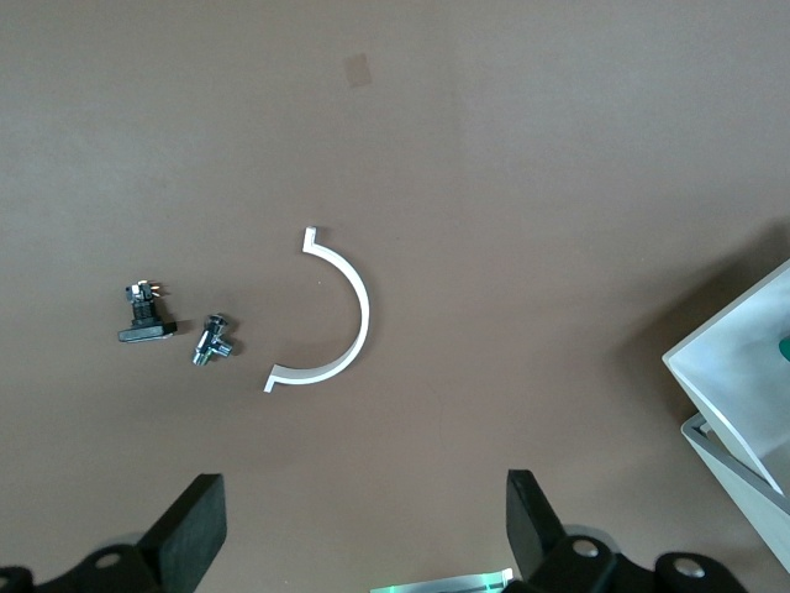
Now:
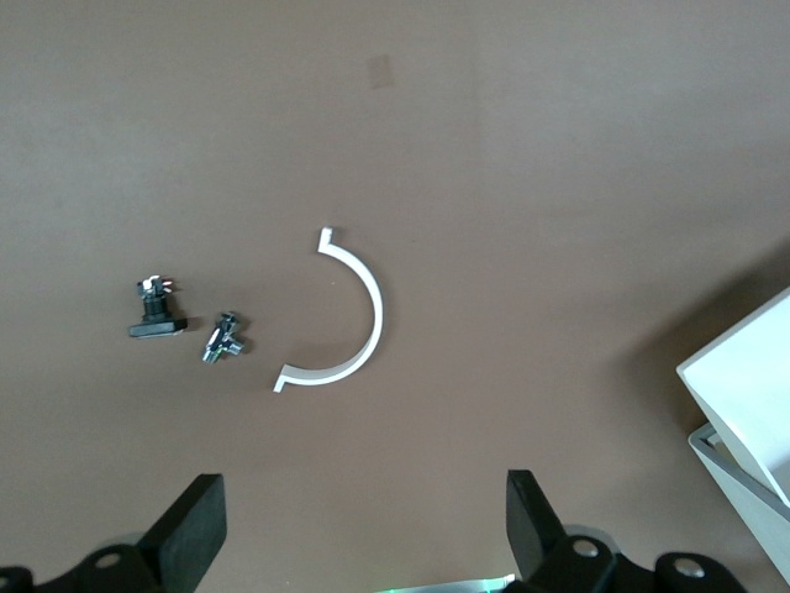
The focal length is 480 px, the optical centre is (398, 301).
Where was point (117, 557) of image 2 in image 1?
on the gripper
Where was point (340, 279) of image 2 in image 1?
[326, 278]
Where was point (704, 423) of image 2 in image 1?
[695, 411]
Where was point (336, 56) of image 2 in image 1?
[313, 57]
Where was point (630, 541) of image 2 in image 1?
[628, 536]
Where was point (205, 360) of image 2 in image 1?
[195, 362]
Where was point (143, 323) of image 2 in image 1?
[133, 327]
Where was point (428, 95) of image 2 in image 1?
[407, 93]
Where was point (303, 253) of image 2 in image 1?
[288, 254]
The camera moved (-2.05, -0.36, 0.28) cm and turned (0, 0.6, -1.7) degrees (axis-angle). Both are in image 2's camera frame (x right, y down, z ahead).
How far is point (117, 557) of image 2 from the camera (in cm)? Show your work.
Same point in image 1: it moves with the camera, so can't triangulate
Estimated depth ≈ 10.4 cm
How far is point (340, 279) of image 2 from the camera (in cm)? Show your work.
Same point in image 1: (326, 278)
Lens distortion: small
Without the rotation = (326, 278) rotated by (0, -0.6, 1.7) degrees = (322, 276)
Shift in x = 322 - 340 = -18 px
Pixels from centre = 322 - 398 = -76 px
Depth = (focal length · move right - pixels from centre · move ahead) / shift = (480 · (-2.05) - (-76) · 0.28) / (-18) = (-984 - (-21.28)) / (-18) = -962.72 / (-18) = 53.5 cm
